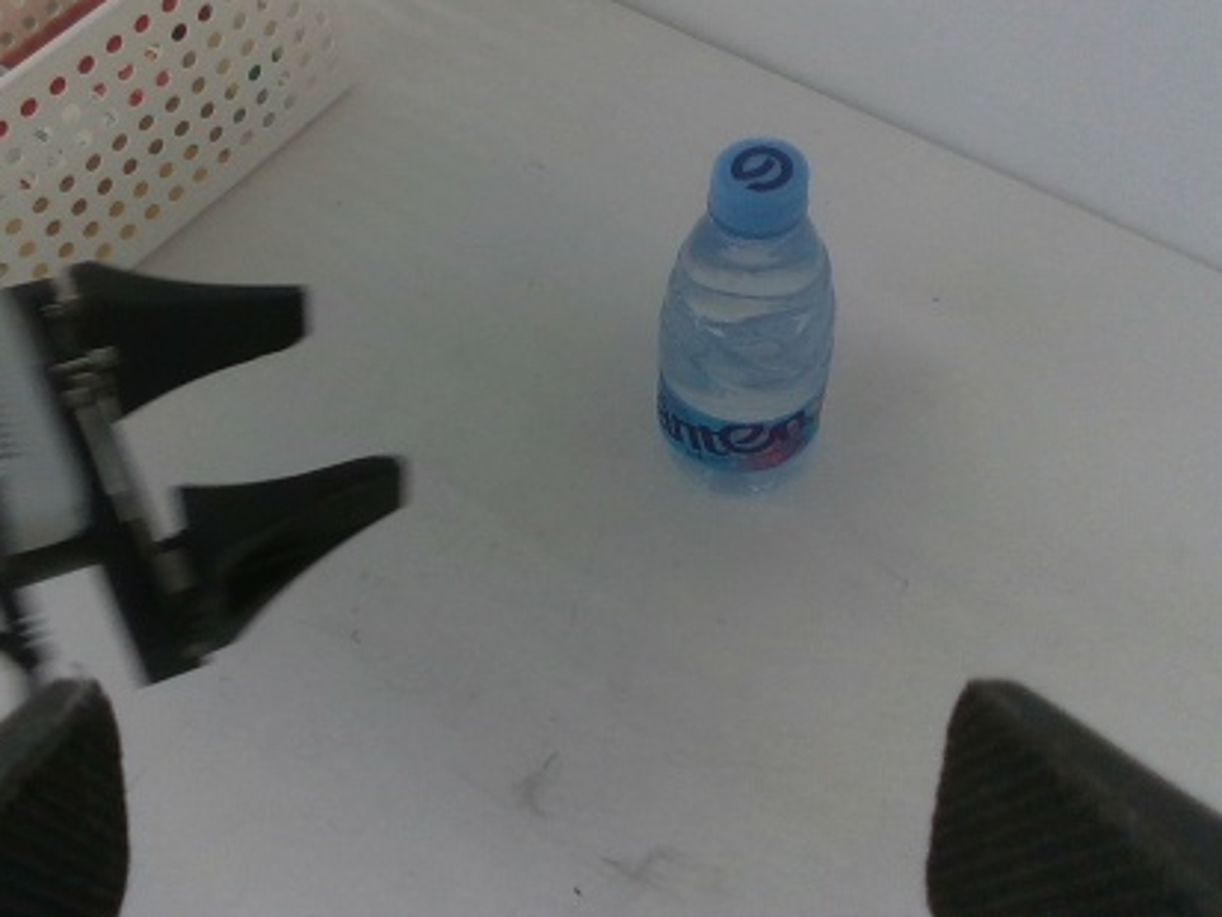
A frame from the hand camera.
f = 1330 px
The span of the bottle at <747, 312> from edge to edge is 0.06 m.
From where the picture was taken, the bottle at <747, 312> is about 0.46 m away.
